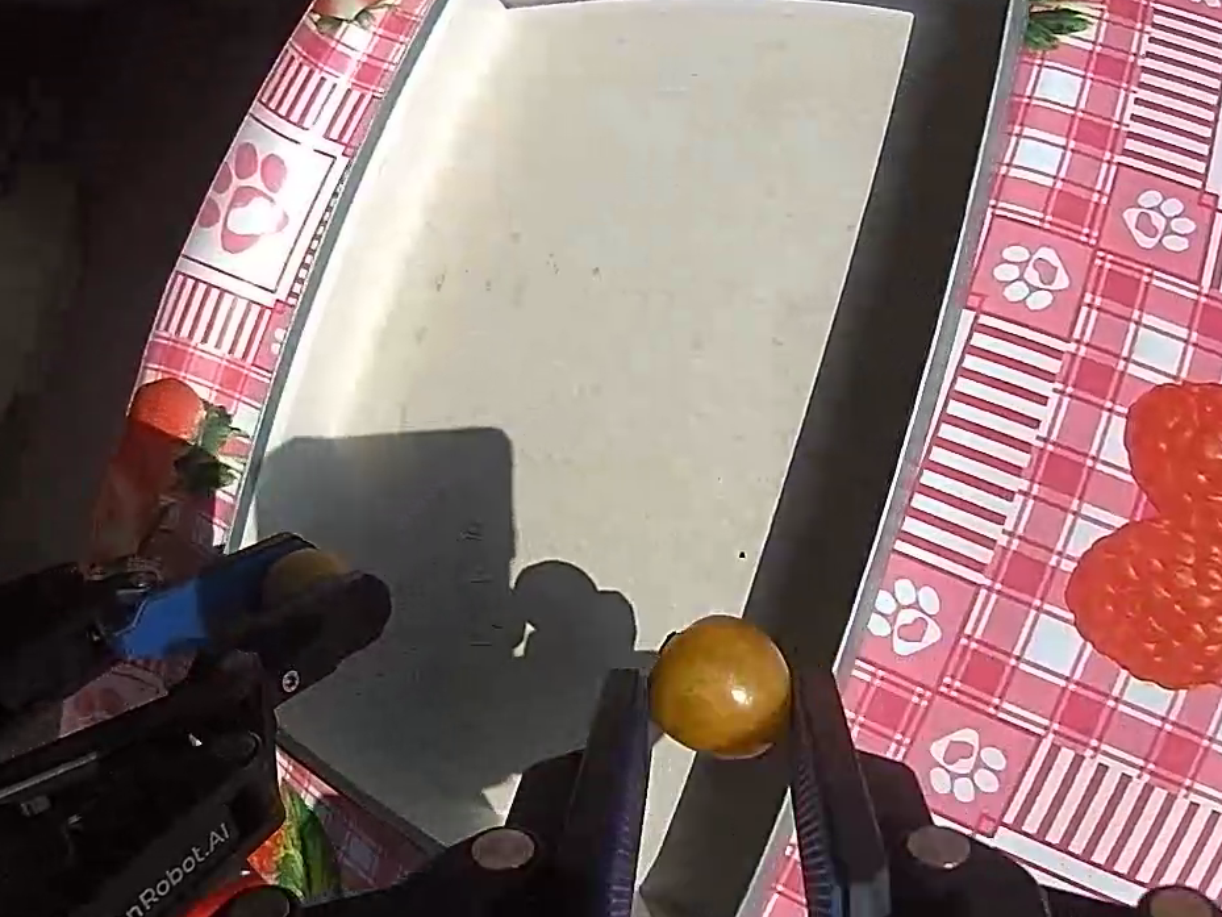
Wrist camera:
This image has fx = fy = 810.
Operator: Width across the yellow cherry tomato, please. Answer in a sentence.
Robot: It measures about 2.0 cm.
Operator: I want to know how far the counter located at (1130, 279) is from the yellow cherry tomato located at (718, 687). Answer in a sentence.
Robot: It's about 15.6 cm.
